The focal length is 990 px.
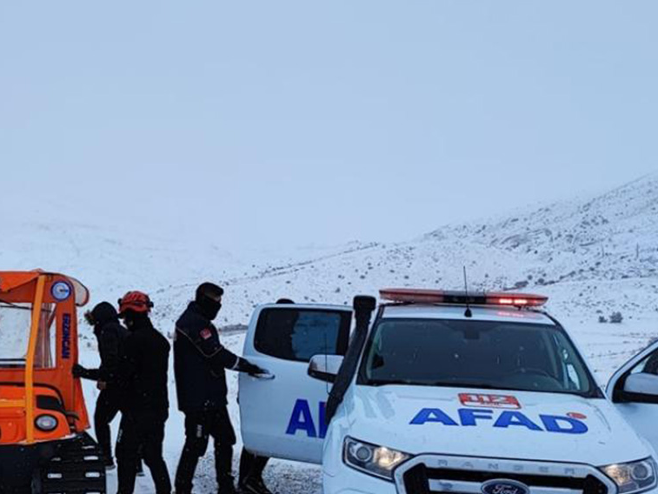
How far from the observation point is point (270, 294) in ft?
161

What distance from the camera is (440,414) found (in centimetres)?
543

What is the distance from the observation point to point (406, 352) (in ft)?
21.4

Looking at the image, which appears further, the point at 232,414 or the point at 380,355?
the point at 232,414

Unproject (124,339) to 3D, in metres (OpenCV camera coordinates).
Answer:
(-1.58, 0.72, 7.77)

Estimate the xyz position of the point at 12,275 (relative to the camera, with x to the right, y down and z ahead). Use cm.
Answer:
(-234, 21, 747)

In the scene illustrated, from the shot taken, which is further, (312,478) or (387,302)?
(312,478)

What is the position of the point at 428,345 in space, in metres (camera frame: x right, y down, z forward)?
(0.67, 0.66, 6.58)

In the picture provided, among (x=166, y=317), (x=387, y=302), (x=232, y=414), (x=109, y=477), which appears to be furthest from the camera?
(x=166, y=317)

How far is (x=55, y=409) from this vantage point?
7242mm

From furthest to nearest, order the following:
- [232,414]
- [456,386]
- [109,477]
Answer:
[232,414] > [109,477] > [456,386]

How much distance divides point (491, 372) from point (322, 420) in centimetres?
185

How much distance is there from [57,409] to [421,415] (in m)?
3.09

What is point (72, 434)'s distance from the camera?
7.16 meters

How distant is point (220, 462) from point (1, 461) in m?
1.97

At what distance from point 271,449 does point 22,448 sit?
200 cm

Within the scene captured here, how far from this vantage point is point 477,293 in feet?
24.3

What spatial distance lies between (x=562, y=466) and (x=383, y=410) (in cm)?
110

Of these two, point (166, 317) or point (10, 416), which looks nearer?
point (10, 416)

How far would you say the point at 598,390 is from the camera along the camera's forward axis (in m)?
6.19

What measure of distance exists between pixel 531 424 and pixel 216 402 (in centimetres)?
330

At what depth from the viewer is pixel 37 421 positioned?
692 centimetres

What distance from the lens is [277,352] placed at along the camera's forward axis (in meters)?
8.18
